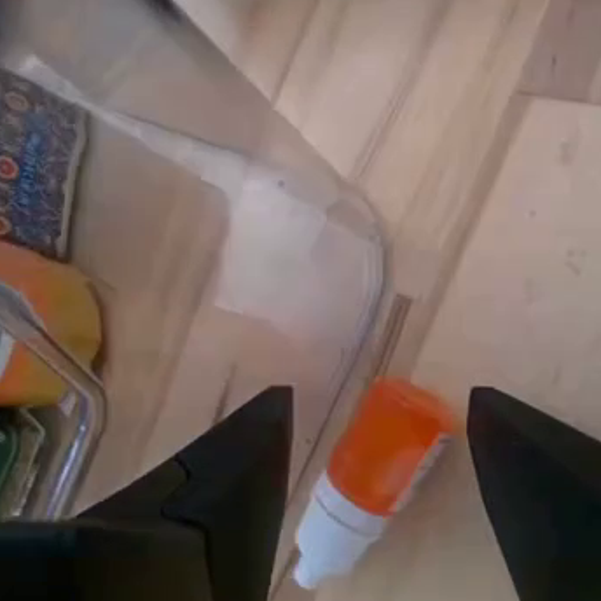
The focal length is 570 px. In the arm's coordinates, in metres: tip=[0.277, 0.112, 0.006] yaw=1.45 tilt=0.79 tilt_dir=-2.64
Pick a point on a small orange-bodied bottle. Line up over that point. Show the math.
Small orange-bodied bottle: pixel (369, 470)
Going straight down, the gripper lands at: (398, 419)
Offset right in the image ≈ -0.006 m
Offset up in the image ≈ -0.011 m
Image right, in the arm's axes = (cos(yaw), sin(yaw)) = (cos(1.45), sin(1.45)) = (0.121, 0.993)
Image up, in the arm's axes = (-sin(yaw), cos(yaw)) = (-0.993, 0.121)
Move = offset right * image right + offset up * image up = -0.006 * (0.121, 0.993) + (-0.011) * (-0.993, 0.121) = (0.010, -0.007) m
Target = tip + move = (0.277, 0.112) + (0.010, -0.007) = (0.287, 0.105) m
Distance to move = sqrt(0.010^2 + (-0.007)^2) = 0.012 m
Lined up already (within 0.02 m)? 0.012 < 0.02, so yes
